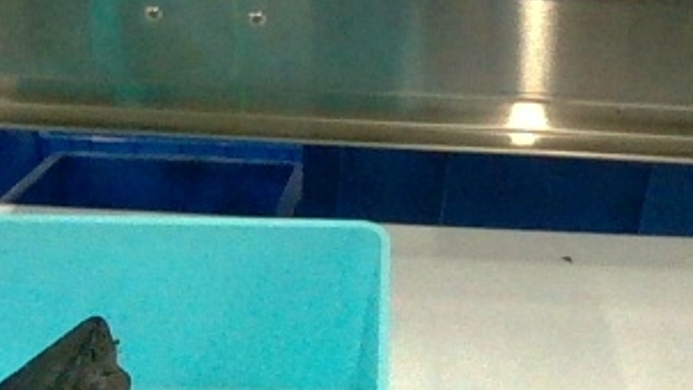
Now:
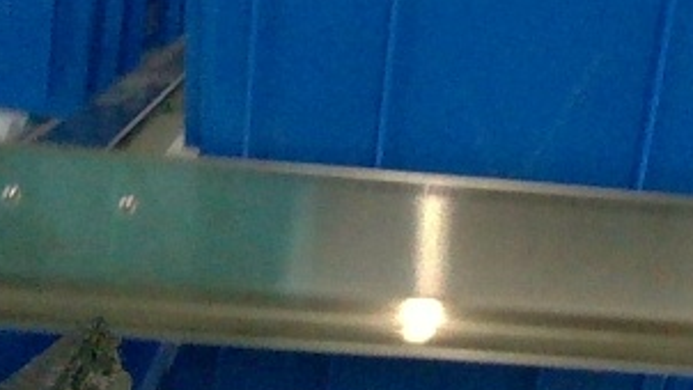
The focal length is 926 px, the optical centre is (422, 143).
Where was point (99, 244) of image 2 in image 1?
[232, 56]
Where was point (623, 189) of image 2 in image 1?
out of view
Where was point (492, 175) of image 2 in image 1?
out of view
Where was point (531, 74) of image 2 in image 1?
out of view
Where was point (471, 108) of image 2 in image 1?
out of view
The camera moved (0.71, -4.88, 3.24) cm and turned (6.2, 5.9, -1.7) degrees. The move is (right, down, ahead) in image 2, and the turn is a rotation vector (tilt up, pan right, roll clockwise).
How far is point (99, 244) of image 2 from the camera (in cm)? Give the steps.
In image 1: (232, 56)
Lens distortion: small
Corrected for the turn = (232, 56) rotated by (-6.2, -5.9, 1.7) degrees = (132, 148)
Parallax in y = 148 - 244 = -96 px
Pixels from centre = 148 - 143 = 5 px
Depth = (focal length * move down - pixels from centre * move ahead) / parallax = (926 * (-4.88) - 5 * 3.24) / (-96) = (-4518.88 - 16.2) / (-96) = -4535.08 / (-96) = 47.2 cm
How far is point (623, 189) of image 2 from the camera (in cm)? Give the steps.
In image 1: out of view, so can't triangulate
Estimated depth ~ 49.5 cm
